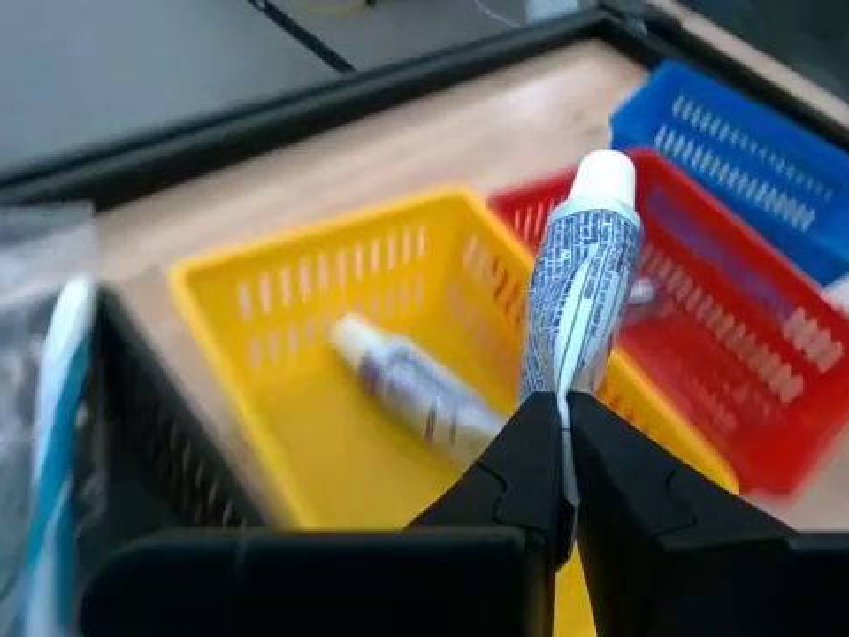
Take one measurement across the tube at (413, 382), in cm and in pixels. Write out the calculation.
Physical span ≈ 2.4 cm
Endpoints: (389, 412), (432, 360)
Apparent span = √((432 - 389)² + (412 - 360)²) = 67 px
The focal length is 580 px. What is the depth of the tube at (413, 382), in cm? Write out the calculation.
Distance = focal length × physical span / apparent span = 580 × 2.4 / 67 = 20.8 cm
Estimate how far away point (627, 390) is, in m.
0.192
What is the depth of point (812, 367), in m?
0.260
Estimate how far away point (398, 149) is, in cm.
32.3
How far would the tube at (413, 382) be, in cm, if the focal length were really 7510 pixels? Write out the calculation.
Distance = focal length × physical span / apparent span = 7510 × 2.4 / 67 = 269.0 cm
